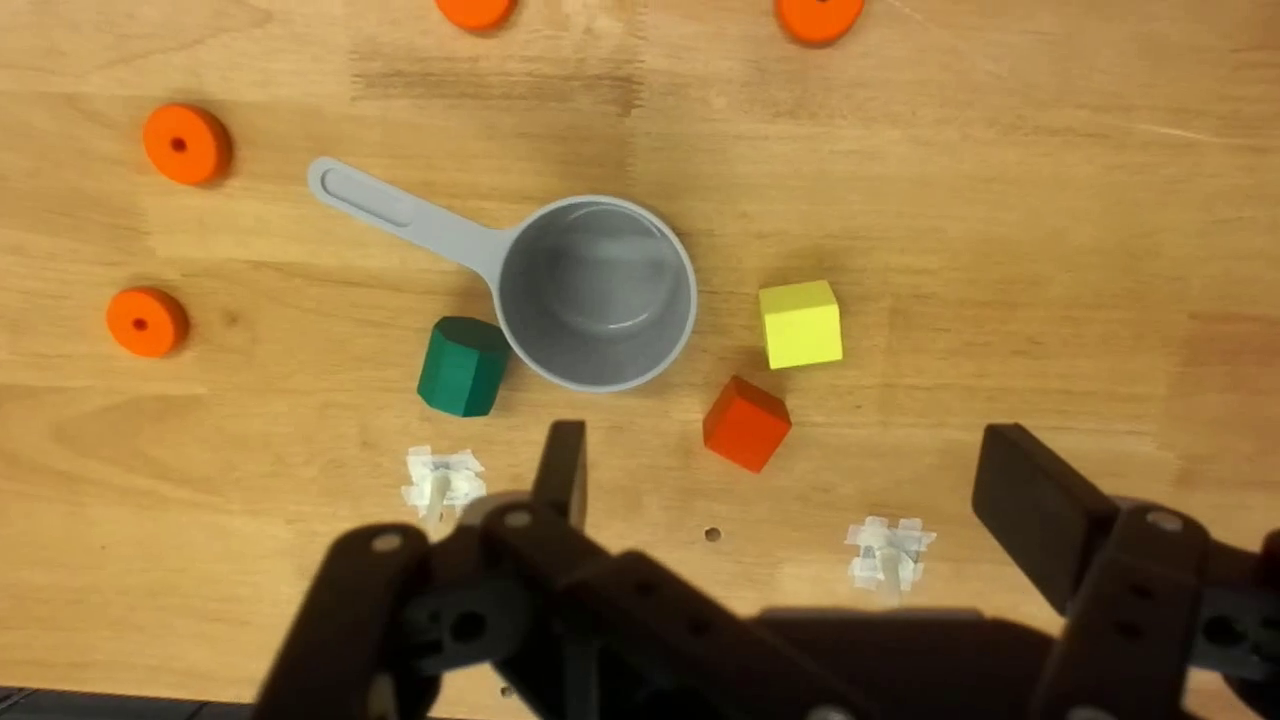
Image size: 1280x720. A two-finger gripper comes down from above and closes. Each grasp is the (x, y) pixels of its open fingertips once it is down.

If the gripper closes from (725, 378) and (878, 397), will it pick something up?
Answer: No

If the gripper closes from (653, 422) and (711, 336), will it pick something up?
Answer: No

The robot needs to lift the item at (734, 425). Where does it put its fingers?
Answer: [[666, 414], [816, 430]]

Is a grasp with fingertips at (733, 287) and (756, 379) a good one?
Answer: No

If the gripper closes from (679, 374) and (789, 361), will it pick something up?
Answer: No

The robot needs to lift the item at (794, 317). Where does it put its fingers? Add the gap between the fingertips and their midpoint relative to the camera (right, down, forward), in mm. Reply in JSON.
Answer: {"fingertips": [[739, 327], [852, 308]], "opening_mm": 56, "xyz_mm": [75, -23, 361]}

